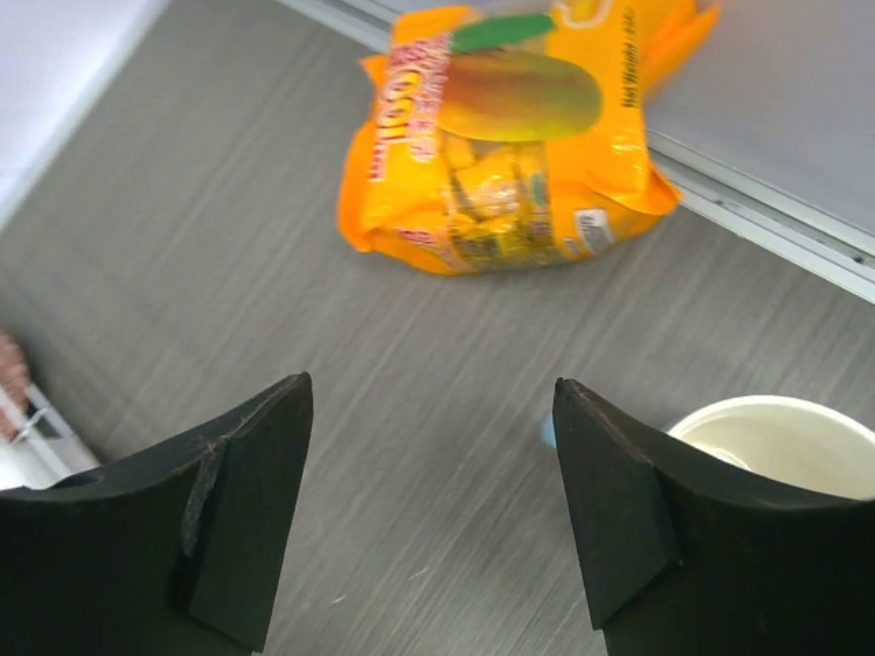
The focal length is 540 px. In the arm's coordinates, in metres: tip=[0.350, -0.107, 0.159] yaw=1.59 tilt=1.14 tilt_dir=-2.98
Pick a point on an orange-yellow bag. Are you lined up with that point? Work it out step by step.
Orange-yellow bag: pixel (499, 156)
Where the gripper would land if lowered straight down: (512, 425)
Offset right in the picture ≈ 0.011 m (as if seen from straight overhead; perspective puts the point's pixel left of the landing spot)
Offset up in the picture ≈ 0.110 m
Picture right, in the arm's axes = (cos(yaw), sin(yaw)) = (cos(1.59), sin(1.59)) = (-0.019, 1.000)
Picture up, in the arm's axes = (-sin(yaw), cos(yaw)) = (-1.000, -0.019)
Move = offset right · picture right + offset up · picture up = 0.011 · (-0.019, 1.000) + 0.110 · (-1.000, -0.019) = (-0.110, 0.009) m
Target = tip + move = (0.350, -0.107) + (-0.110, 0.009) = (0.240, -0.098) m
Length of the move = √((-0.110)² + 0.009²) = 0.110 m
Lined up (within 0.02 m)? 0.110 ≥ 0.02, so no
